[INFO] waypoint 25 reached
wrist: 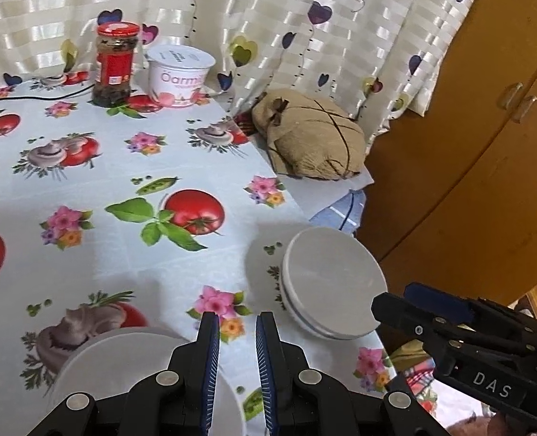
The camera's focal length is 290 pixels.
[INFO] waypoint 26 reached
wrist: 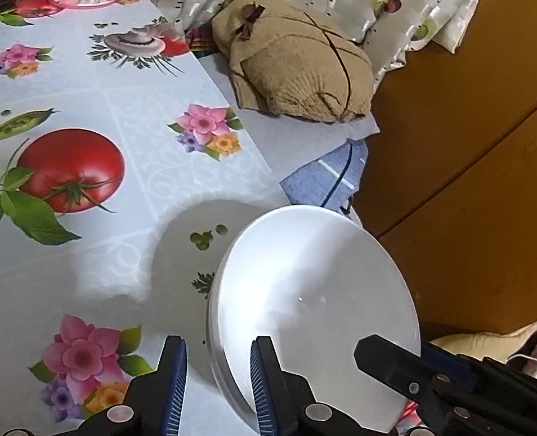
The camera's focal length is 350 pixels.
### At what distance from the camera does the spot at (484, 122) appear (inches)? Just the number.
25.9

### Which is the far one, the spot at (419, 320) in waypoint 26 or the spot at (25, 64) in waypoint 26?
spot at (419, 320) in waypoint 26

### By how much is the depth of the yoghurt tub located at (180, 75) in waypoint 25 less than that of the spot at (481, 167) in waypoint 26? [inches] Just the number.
11.3

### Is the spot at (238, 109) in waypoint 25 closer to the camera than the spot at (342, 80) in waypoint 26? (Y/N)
N

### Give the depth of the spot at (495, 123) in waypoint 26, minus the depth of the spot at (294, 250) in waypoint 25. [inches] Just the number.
15.0

